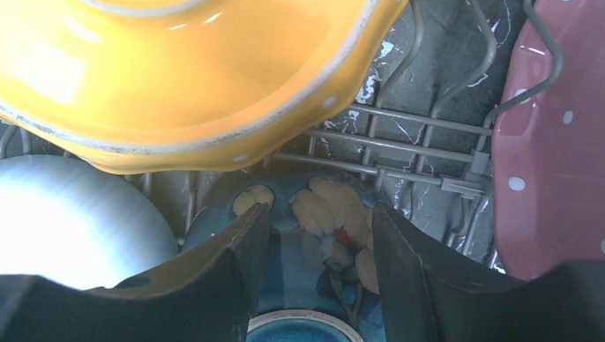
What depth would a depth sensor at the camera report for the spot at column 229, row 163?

14.9cm

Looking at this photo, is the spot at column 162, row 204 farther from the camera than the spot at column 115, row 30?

yep

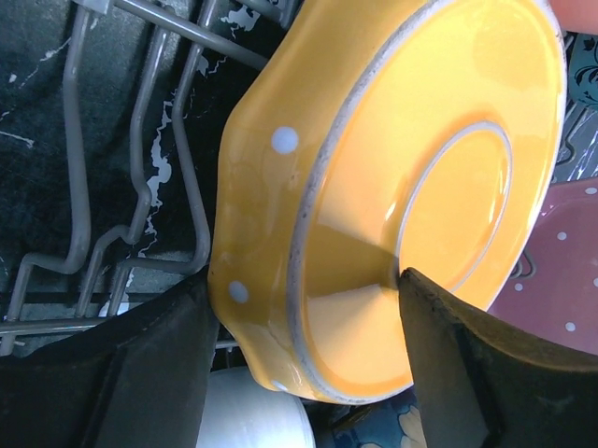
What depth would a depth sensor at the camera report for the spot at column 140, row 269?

15.1cm

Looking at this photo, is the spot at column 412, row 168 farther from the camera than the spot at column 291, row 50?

yep

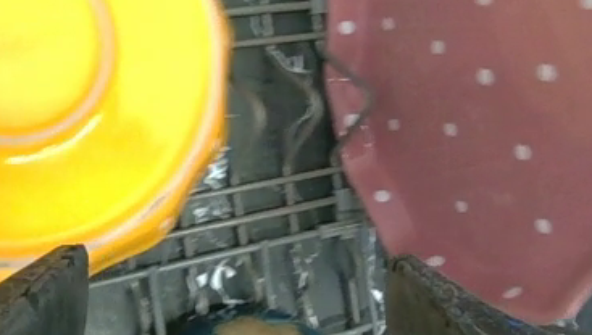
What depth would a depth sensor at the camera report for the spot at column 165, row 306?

33.5cm

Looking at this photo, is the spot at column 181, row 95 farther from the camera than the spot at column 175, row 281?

nope

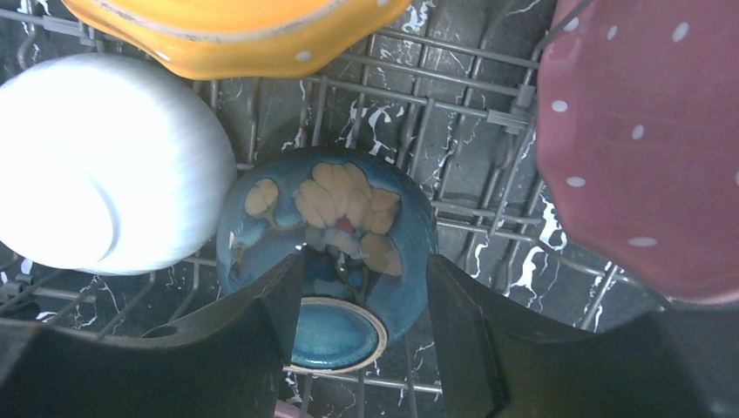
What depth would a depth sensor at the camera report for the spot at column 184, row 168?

17.5cm

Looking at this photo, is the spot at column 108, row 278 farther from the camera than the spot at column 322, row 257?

yep

